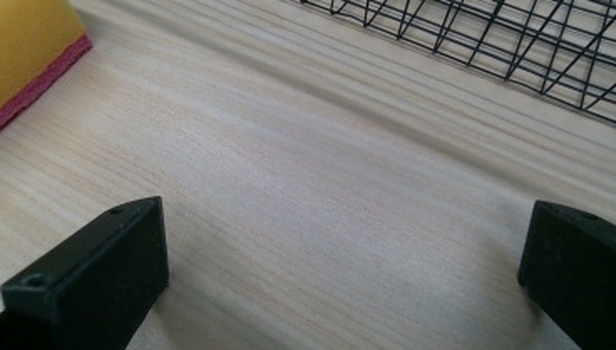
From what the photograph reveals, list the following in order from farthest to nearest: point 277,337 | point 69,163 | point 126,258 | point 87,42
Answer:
point 87,42
point 69,163
point 277,337
point 126,258

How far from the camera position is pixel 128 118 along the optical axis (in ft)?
0.396

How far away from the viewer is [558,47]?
0.135 meters

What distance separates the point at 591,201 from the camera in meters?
0.107

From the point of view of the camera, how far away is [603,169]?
0.365 ft

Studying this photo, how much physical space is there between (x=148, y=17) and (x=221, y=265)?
10.6 centimetres

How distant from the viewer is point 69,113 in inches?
4.80

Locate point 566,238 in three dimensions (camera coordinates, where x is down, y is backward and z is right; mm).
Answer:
(13, -71, 51)

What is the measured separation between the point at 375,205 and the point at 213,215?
0.155 feet

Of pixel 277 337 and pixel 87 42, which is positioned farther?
pixel 87 42

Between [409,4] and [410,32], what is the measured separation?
10mm

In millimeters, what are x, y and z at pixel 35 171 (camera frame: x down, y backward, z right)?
(-1, -111, -84)

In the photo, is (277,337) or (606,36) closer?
(277,337)

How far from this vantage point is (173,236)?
10.2 cm

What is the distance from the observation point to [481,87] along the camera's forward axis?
0.415 ft

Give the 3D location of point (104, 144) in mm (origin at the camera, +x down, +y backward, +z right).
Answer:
(-10, -116, -65)

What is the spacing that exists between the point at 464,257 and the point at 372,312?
30mm

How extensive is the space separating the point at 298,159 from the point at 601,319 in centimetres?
8.0

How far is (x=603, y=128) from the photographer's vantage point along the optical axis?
11.9cm

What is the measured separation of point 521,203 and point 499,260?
0.020 m

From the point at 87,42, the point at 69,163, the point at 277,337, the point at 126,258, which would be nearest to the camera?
the point at 126,258

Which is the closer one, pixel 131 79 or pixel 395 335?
pixel 395 335

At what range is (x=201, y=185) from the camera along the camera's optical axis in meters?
0.109
